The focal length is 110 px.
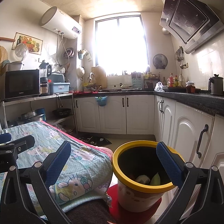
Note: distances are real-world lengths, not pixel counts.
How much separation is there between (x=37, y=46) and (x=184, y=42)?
217.3cm

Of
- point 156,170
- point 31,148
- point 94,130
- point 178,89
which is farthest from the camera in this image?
point 94,130

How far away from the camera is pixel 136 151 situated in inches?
17.28

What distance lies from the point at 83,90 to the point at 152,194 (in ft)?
7.089

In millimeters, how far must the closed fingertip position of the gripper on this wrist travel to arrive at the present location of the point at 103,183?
216

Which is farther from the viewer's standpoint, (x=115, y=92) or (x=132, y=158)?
(x=115, y=92)

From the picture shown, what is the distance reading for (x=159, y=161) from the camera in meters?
0.413

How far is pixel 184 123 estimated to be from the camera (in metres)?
0.450

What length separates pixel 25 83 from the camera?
2.422 ft

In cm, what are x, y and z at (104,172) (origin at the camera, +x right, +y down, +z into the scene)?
(-2.2, 17.4, 26.6)

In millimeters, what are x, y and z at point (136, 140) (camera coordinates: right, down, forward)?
(371, 435, 1568)

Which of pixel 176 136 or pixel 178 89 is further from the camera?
pixel 178 89

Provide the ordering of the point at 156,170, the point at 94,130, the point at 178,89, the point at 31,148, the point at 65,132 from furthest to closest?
the point at 94,130 → the point at 65,132 → the point at 178,89 → the point at 156,170 → the point at 31,148

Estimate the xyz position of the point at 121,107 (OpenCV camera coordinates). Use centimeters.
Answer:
(13.6, -6.6, 152.9)

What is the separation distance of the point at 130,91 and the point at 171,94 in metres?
0.921

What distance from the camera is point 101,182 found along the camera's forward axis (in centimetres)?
24.9

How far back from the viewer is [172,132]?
0.631 metres

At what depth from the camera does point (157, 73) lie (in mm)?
1785

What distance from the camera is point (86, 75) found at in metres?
2.118

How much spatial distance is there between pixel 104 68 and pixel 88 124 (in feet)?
3.889

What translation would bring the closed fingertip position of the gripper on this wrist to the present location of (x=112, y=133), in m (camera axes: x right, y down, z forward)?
(0.006, 0.302, 1.529)

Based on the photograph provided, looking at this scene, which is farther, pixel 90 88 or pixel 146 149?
pixel 90 88

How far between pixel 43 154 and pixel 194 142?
588 mm

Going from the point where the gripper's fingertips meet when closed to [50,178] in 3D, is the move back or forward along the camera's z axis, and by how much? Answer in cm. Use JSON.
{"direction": "back", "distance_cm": 6.9}

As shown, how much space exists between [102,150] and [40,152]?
0.788 feet

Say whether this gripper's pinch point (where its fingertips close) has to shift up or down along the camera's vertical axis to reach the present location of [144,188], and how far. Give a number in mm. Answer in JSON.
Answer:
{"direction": "down", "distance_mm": 157}

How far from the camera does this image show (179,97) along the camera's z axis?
446 mm
